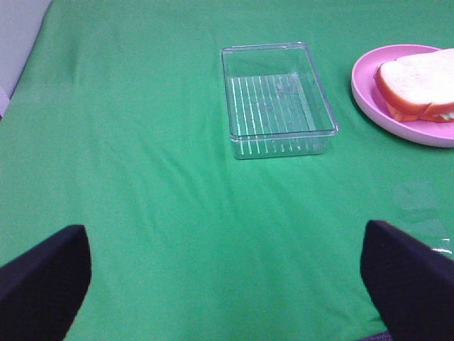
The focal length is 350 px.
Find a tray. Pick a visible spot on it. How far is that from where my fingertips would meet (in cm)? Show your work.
Where the fingertips would meet: pixel (225, 247), depth ≈ 12.1 cm
Tray: pixel (276, 99), depth ≈ 53.5 cm
Forward = object depth − fingertip depth = 53.5 − 12.1 = 41.4 cm
Right of the fingertips ≈ 7.8 cm
Down from the fingertips ≈ -11.7 cm
Distance = √(forward² + right² + down²) = √(41.4² + 7.8² + (-11.7)²) = 43.7 cm
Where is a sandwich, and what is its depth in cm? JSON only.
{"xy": [423, 84], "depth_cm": 49.5}
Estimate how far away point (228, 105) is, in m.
0.500
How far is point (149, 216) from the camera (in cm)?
41.1
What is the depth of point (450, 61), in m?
0.515
